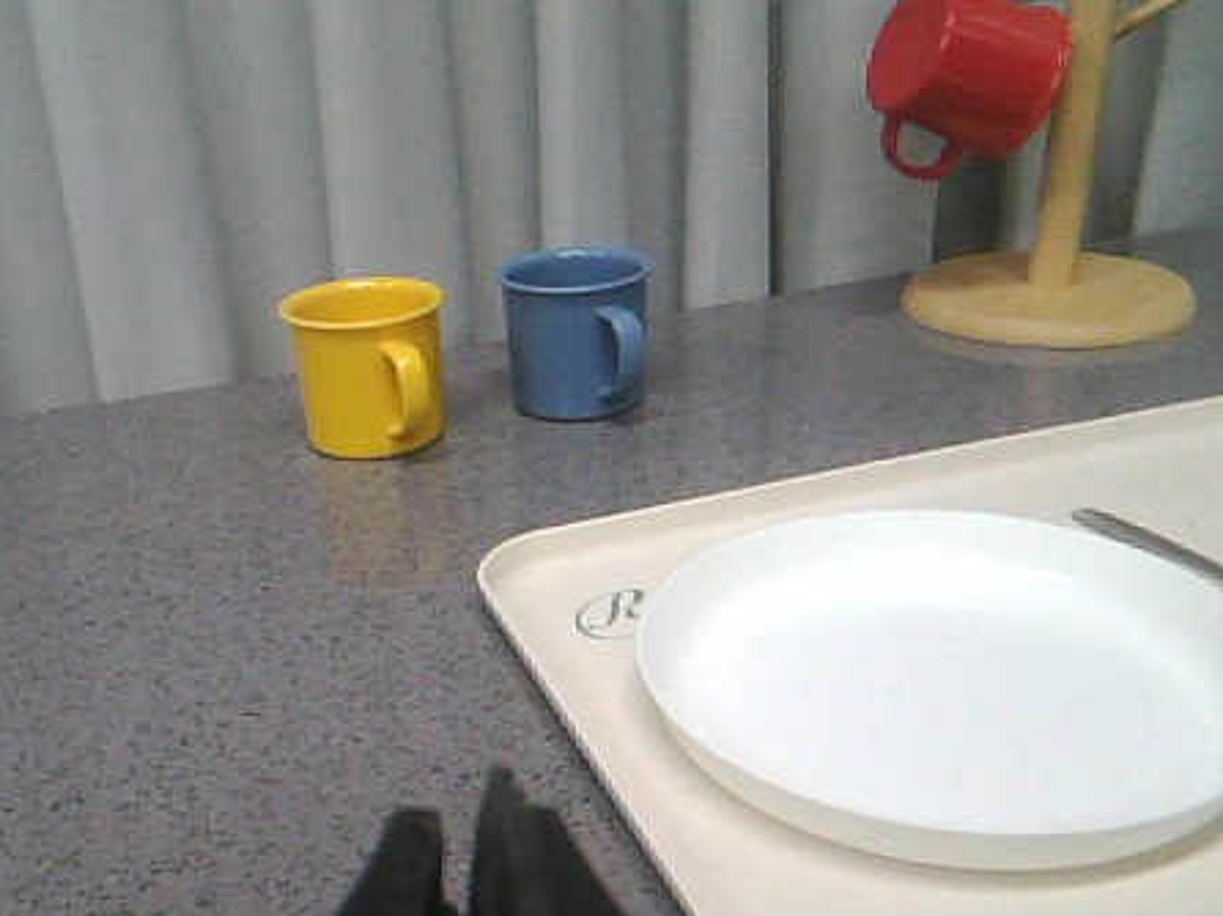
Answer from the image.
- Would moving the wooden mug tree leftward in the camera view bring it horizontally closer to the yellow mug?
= yes
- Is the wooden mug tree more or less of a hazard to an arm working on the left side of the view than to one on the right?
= less
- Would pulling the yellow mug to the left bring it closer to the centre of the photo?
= no
